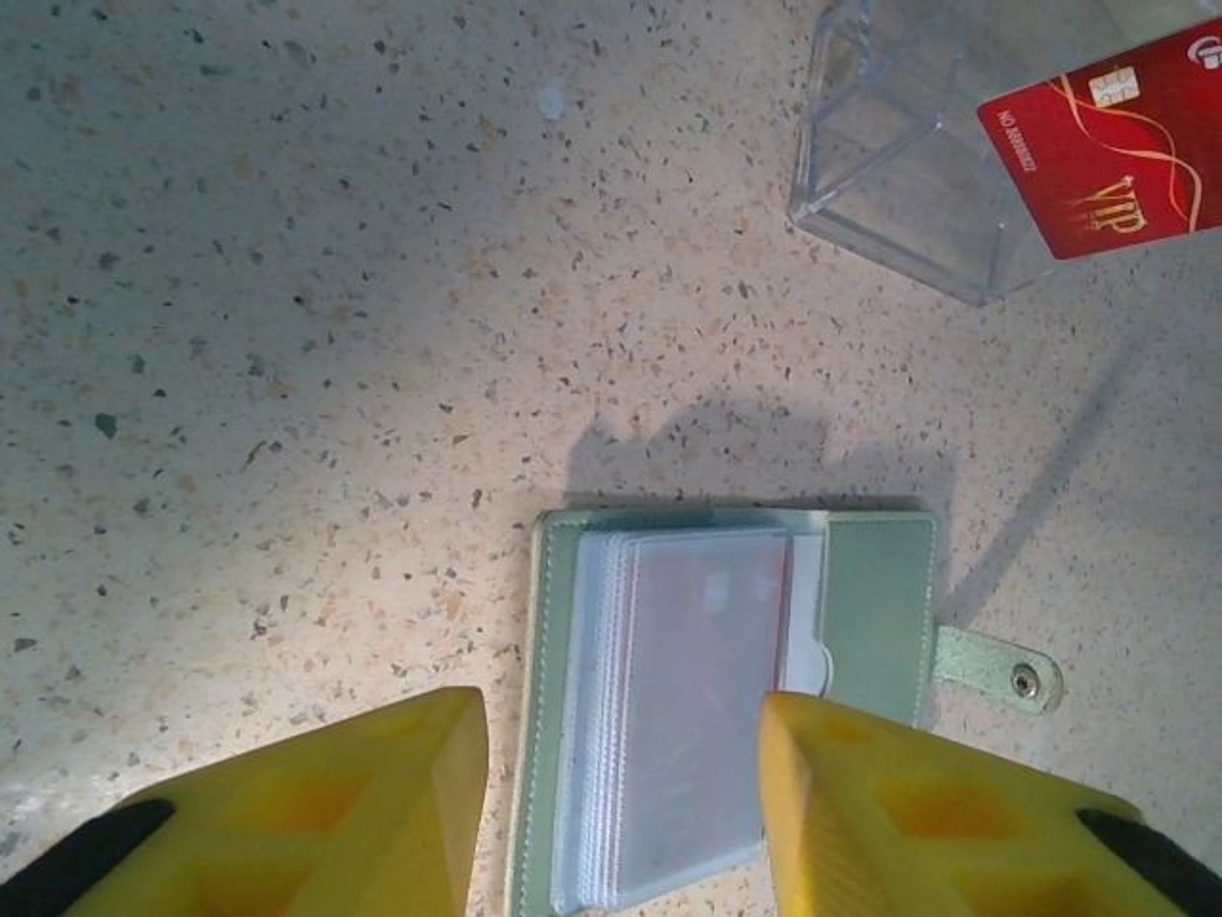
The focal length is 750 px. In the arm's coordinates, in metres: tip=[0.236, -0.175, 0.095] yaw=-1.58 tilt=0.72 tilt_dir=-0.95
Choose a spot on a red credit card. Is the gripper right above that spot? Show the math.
Red credit card: pixel (1110, 148)
Going straight down, the gripper lands at: (398, 592)
Error right in the picture ≈ 0.158 m
Error up in the picture ≈ 0.104 m
Picture right, in the arm's axes = (cos(yaw), sin(yaw)) = (cos(-1.58), sin(-1.58)) = (-0.009, -1.000)
Picture up, in the arm's axes = (-sin(yaw), cos(yaw)) = (1.000, -0.009)
Move = error right * picture right + error up * picture up = 0.158 * (-0.009, -1.000) + 0.104 * (1.000, -0.009) = (0.103, -0.159) m
Target = tip + move = (0.236, -0.175) + (0.103, -0.159) = (0.339, -0.334) m
Length of the move = sqrt(0.103^2 + (-0.159)^2) = 0.189 m
Lined up (within 0.02 m)? 0.189 >= 0.02, so no
